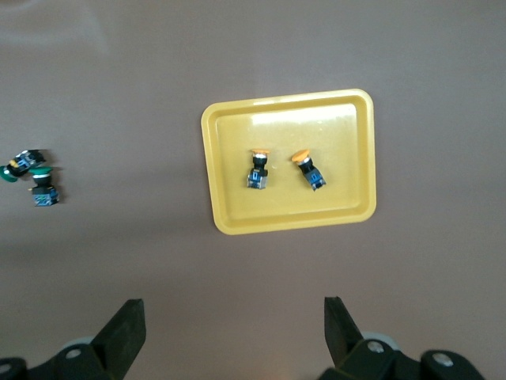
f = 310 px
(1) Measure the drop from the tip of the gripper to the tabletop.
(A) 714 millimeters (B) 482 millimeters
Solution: (B)
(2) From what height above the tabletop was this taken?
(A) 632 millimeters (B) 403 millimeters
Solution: (A)
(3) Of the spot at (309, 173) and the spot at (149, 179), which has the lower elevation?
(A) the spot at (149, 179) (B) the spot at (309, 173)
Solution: (A)
